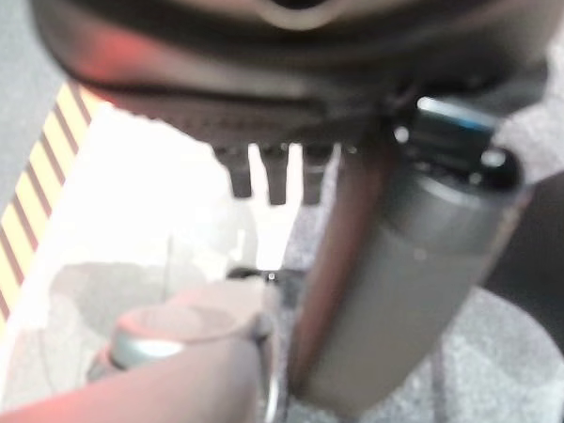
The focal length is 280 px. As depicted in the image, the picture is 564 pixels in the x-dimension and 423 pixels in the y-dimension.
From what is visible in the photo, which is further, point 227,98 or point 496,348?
point 496,348

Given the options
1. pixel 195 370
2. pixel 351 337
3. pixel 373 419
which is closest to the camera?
pixel 351 337

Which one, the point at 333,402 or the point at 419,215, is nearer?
the point at 419,215

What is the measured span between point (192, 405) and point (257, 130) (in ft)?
0.339

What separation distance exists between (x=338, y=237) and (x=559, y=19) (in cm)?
5.1

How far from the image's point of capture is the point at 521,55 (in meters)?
0.045

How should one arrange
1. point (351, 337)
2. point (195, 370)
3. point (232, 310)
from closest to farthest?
point (351, 337), point (195, 370), point (232, 310)

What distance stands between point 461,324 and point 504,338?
83 millimetres

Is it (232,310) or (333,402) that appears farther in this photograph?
(232,310)

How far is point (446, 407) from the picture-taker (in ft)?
1.438

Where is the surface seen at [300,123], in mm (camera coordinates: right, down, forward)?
(4, -19, 63)

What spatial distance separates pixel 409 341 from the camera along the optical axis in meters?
0.060

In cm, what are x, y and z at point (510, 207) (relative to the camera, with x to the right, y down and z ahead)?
(3.6, -0.1, 4.2)

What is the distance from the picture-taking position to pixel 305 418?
0.421 meters

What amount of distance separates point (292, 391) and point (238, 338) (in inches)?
3.41

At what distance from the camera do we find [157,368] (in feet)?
0.396

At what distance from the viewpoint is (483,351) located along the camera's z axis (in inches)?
17.94

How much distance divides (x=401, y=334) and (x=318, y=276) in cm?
2.2

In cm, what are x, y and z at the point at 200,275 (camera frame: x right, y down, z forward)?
(-13.5, 10.7, 47.4)

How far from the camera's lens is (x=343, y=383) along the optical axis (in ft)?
0.245

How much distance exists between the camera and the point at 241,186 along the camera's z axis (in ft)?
0.522

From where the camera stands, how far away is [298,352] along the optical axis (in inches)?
3.10

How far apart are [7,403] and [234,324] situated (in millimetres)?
518
